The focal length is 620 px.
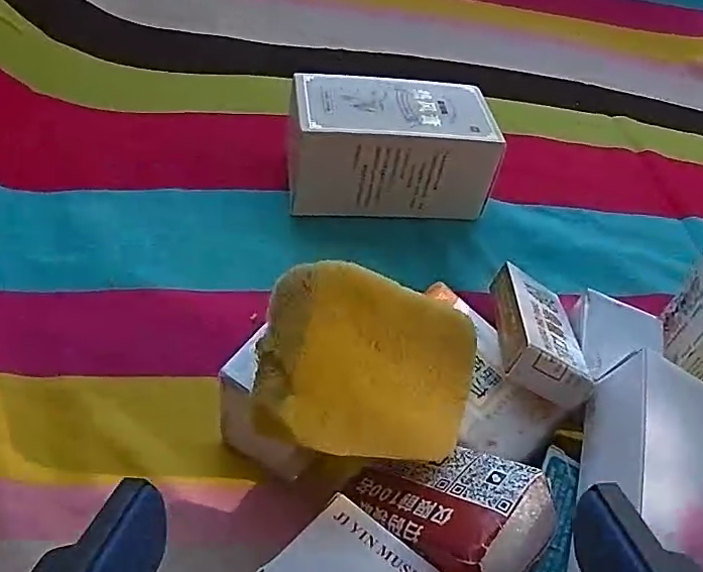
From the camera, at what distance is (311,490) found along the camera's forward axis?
0.21m

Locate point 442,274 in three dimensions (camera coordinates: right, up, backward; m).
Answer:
(0.042, 0.005, -0.288)

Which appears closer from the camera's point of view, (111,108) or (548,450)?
(548,450)

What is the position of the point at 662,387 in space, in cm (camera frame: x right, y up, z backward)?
(10.5, -3.4, -19.0)

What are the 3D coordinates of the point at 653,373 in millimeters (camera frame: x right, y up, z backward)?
(102, -29, -192)

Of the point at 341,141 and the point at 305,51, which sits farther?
the point at 305,51

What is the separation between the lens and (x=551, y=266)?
30.5 cm

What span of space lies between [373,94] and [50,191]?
0.538 feet

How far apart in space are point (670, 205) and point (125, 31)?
37.0cm

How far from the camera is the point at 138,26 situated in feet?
1.21

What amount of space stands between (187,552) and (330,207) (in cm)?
16.9

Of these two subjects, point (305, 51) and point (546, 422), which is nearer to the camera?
point (546, 422)

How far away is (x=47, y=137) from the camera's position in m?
0.30

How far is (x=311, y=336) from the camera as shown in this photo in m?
0.15

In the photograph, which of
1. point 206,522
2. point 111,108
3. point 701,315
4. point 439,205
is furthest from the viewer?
point 111,108

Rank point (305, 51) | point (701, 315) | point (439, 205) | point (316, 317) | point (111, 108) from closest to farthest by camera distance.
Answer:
point (316, 317) → point (701, 315) → point (439, 205) → point (111, 108) → point (305, 51)

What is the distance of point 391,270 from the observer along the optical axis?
0.28 meters

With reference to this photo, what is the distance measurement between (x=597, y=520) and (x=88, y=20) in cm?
38.6

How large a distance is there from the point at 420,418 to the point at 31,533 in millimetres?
137

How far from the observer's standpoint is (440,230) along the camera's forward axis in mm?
306

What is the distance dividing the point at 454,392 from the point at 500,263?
0.421 feet

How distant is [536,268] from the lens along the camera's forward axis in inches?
11.89

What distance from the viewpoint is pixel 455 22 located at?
47.8 cm
